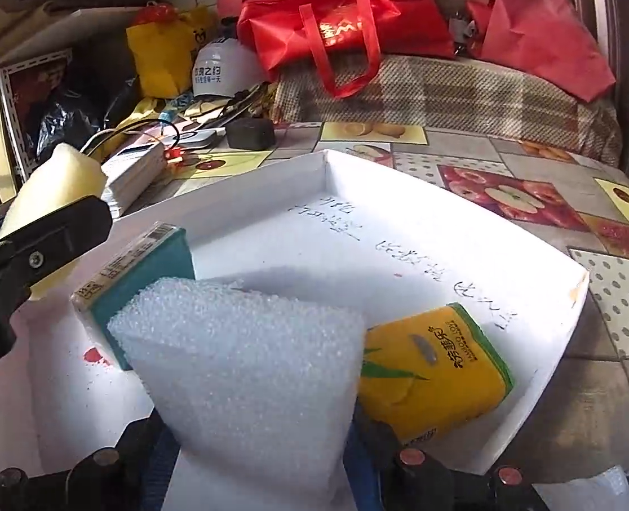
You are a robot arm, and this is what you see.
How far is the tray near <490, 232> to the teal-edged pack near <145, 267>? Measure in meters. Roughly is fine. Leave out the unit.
0.21
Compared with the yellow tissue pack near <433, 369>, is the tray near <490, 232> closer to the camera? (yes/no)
no
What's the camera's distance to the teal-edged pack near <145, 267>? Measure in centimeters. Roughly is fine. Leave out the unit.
16
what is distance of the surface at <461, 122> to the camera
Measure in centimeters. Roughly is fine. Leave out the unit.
60
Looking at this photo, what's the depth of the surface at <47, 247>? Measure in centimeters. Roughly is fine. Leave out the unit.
8
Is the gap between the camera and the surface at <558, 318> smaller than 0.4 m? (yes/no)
yes
